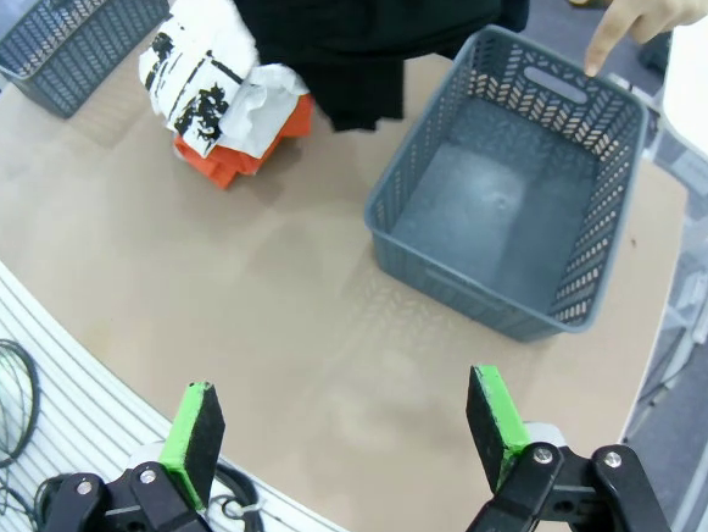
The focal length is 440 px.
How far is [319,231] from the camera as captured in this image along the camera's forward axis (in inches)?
20.15

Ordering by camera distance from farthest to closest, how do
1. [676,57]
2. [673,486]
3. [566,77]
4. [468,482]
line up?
[673,486] → [676,57] → [566,77] → [468,482]

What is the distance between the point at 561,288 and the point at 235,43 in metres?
0.45

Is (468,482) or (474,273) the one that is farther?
(474,273)

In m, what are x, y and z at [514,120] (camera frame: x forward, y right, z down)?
(0.546, 0.214, -0.196)

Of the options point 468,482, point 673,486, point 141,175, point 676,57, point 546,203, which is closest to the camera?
point 468,482

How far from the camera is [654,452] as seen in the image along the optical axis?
46.59 inches

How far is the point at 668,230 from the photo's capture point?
1.607 ft

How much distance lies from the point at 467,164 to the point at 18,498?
902 mm

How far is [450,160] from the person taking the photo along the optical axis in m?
0.53

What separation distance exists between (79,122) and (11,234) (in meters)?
0.21

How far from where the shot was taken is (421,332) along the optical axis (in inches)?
18.47

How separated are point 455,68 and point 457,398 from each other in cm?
34.8

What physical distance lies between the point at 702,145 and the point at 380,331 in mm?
600

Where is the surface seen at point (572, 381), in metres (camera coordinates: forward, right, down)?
(0.440, 0.242, 0.128)

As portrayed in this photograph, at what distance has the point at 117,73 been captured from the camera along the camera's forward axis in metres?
0.63

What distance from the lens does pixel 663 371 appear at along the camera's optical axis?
4.161ft

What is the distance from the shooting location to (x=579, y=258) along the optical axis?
441mm

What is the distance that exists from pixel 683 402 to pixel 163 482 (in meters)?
1.73

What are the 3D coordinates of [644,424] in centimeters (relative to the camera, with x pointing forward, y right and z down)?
(122.0, 98.9, 53.9)

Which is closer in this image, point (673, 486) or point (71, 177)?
point (71, 177)

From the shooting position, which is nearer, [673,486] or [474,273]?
[474,273]

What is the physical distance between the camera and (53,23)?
0.62 m
